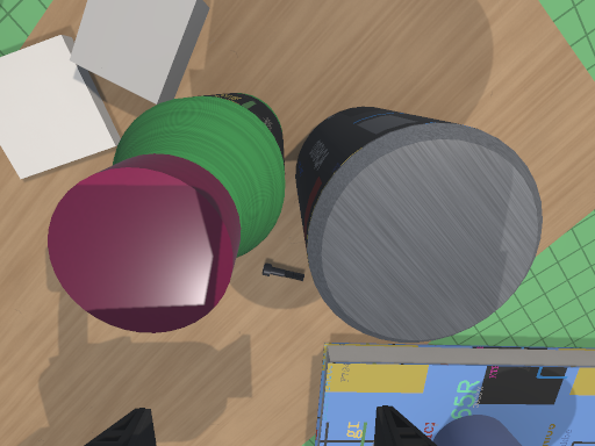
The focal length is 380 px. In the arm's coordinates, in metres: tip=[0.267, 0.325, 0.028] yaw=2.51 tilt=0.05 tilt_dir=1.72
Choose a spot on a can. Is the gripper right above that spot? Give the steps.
Can: pixel (414, 222)
Where the gripper would land: (273, 257)
Offset right in the image ≈ 0.045 m
Offset up in the image ≈ 0.062 m
Image right, in the arm's axes = (cos(yaw), sin(yaw)) = (cos(2.51), sin(2.51)) = (-0.807, 0.590)
Image up, in the arm's axes = (-sin(yaw), cos(yaw)) = (-0.590, -0.807)
Move = offset right × image right + offset up × image up = 0.045 × (-0.807, 0.590) + 0.062 × (-0.590, -0.807) = (-0.073, -0.023) m
New position = tip + move = (0.267, 0.325) + (-0.073, -0.023) = (0.194, 0.302) m
Length of the move = √((-0.073)² + (-0.023)²) = 0.077 m
Lined up (within 0.02 m)? 0.077 ≥ 0.02, so no
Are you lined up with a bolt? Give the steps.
Bolt: pixel (281, 272)
Where the gripper would land: (273, 257)
Offset right in the image ≈ 0.005 m
Offset up in the image ≈ -0.007 m
Image right, in the arm's axes = (cos(yaw), sin(yaw)) = (cos(2.51), sin(2.51)) = (-0.807, 0.590)
Image up, in the arm's axes = (-sin(yaw), cos(yaw)) = (-0.590, -0.807)
Move = offset right × image right + offset up × image up = 0.005 × (-0.807, 0.590) + (-0.007) × (-0.590, -0.807) = (0.000, 0.009) m
New position = tip + move = (0.267, 0.325) + (0.000, 0.009) = (0.267, 0.334) m
Length of the move = √(0.000² + 0.009²) = 0.009 m
Lined up (within 0.02 m)? 0.009 < 0.02, so yes
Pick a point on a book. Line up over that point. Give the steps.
Book: pixel (458, 388)
Where the gripper would land: (273, 257)
Offset right in the image ≈ 0.120 m
Offset up in the image ≈ -0.088 m
Image right, in the arm's axes = (cos(yaw), sin(yaw)) = (cos(2.51), sin(2.51)) = (-0.807, 0.590)
Image up, in the arm's axes = (-sin(yaw), cos(yaw)) = (-0.590, -0.807)
Move = offset right × image right + offset up × image up = 0.120 × (-0.807, 0.590) + (-0.088) × (-0.590, -0.807) = (-0.045, 0.142) m
New position = tip + move = (0.267, 0.325) + (-0.045, 0.142) = (0.222, 0.467) m
Length of the move = √((-0.045)² + 0.142²) = 0.149 m
Lined up before the move (within 0.02 m)? 0.149 ≥ 0.02, so no
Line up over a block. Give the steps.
Block: pixel (140, 43)
Where the gripper would land: (273, 257)
Offset right in the image ≈ -0.055 m
Offset up in the image ≈ 0.118 m
Image right, in the arm's axes = (cos(yaw), sin(yaw)) = (cos(2.51), sin(2.51)) = (-0.807, 0.590)
Image up, in the arm's axes = (-sin(yaw), cos(yaw)) = (-0.590, -0.807)
Move = offset right × image right + offset up × image up = -0.055 × (-0.807, 0.590) + 0.118 × (-0.590, -0.807) = (-0.025, -0.128) m
New position = tip + move = (0.267, 0.325) + (-0.025, -0.128) = (0.242, 0.197) m
Length of the move = √((-0.025)² + (-0.128)²) = 0.130 m
Lined up before the move (within 0.02 m)? 0.130 ≥ 0.02, so no
